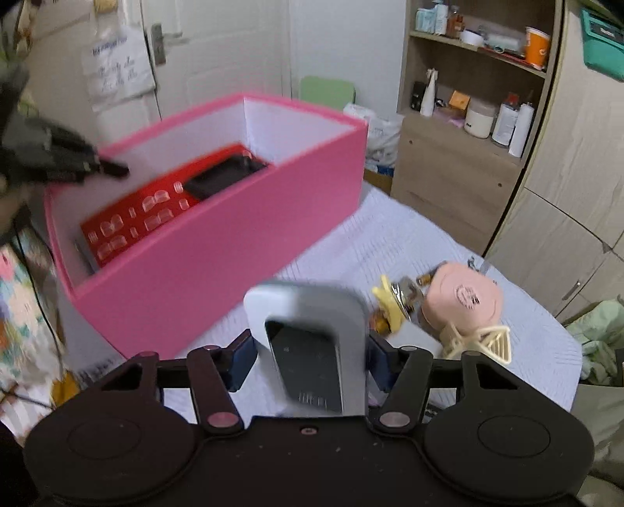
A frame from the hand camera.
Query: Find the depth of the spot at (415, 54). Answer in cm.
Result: Somewhere near 72.9 centimeters.
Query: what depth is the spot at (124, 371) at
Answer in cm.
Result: The depth is 7.3 centimeters.
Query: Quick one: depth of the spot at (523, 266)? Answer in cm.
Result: It's about 78.1 centimeters away.
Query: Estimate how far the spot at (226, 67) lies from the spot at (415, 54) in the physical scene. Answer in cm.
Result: I get 85.7 centimeters.
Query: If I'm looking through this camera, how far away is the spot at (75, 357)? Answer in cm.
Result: Its depth is about 15.9 centimeters.
